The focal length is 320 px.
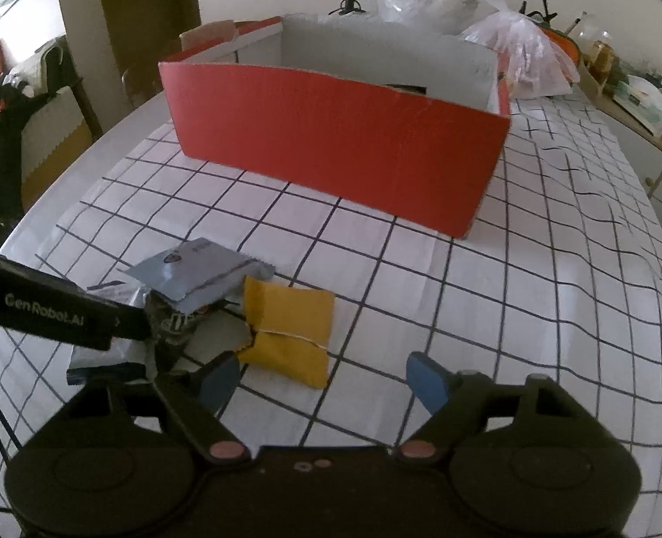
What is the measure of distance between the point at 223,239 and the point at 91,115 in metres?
1.909

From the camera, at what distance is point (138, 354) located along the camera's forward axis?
0.160m

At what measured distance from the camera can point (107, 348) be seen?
0.121 m

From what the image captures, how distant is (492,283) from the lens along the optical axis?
0.692 ft

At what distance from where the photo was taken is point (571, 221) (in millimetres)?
254

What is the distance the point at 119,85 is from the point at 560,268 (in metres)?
2.370

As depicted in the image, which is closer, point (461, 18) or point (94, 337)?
point (94, 337)

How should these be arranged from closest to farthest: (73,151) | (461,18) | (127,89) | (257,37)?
1. (257,37)
2. (461,18)
3. (127,89)
4. (73,151)

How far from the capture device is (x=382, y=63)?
330 millimetres

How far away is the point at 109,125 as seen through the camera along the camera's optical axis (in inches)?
62.89

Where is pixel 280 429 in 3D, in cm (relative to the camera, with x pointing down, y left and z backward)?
(8.3, 2.6, -15.4)

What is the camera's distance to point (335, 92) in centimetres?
17.6

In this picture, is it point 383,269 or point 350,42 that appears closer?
point 383,269

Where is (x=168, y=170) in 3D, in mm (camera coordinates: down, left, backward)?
(-98, 160, -284)

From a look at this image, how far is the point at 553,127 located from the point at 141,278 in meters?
0.546

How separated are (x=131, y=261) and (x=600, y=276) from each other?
392 millimetres

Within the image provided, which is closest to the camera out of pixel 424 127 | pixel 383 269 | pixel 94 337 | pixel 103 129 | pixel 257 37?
pixel 94 337

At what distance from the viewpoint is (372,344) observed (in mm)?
184

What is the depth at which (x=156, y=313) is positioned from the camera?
0.148m

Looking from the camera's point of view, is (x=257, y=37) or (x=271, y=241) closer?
(x=271, y=241)

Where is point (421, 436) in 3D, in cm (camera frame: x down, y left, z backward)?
(3.5, -1.9, -6.0)

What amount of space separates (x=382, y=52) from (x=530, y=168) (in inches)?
8.47

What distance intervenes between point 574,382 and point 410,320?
5.00 inches
